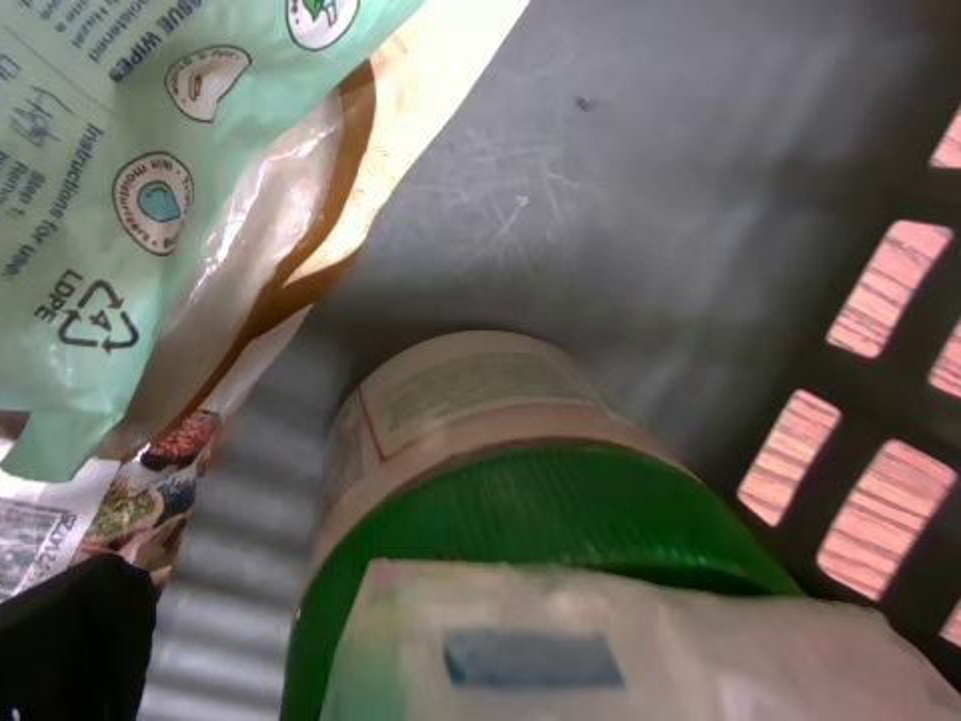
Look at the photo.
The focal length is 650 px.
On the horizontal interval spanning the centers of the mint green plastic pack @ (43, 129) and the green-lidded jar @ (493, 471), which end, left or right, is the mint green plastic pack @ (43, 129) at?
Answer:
left
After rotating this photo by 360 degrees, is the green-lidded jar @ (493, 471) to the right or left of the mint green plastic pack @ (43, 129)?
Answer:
right
